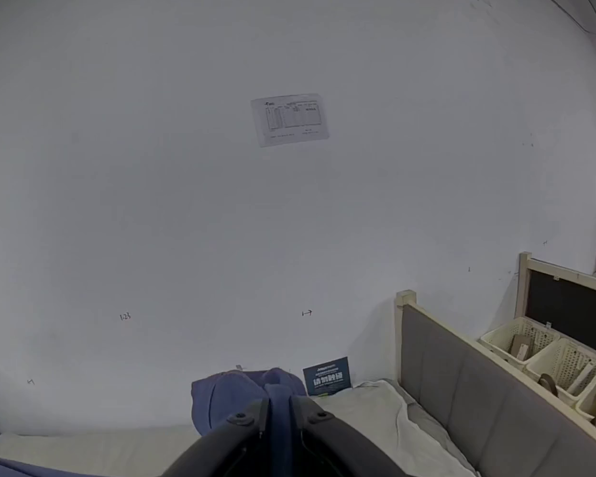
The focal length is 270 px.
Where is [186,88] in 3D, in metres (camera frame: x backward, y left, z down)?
(-0.741, 0.339, -0.486)

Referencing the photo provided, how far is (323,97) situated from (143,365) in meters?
1.102

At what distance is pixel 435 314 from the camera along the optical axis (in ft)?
3.316

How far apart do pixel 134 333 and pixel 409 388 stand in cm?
96.9

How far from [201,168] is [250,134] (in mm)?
182

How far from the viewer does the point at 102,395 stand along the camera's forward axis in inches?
29.31

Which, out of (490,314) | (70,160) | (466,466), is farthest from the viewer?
(490,314)

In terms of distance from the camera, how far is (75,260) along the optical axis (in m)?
0.707

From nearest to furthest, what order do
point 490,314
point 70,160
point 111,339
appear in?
1. point 70,160
2. point 111,339
3. point 490,314

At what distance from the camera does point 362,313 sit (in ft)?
3.068

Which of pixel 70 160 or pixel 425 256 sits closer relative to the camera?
pixel 70 160

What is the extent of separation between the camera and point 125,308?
2.484 feet

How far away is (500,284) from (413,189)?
70.6 cm

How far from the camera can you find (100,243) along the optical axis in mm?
725

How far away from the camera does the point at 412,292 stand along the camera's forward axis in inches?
34.55

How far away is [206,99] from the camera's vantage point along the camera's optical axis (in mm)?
759

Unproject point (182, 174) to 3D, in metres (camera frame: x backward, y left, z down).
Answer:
(-0.769, 0.345, -0.203)

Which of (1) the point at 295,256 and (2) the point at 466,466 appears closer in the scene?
(2) the point at 466,466

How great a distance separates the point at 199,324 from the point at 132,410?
494 mm

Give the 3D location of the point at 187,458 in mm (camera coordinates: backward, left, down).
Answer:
(-53, 30, 59)

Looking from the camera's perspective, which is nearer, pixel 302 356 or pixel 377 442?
pixel 377 442

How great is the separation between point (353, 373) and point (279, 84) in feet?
3.499

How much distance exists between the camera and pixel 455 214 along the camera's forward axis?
3.226 ft
